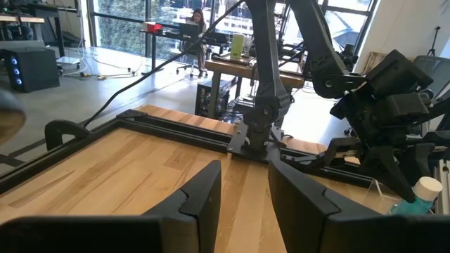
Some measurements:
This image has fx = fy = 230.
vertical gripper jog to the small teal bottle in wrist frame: 109 millimetres down
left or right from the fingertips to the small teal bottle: right
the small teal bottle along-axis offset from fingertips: 138 millimetres
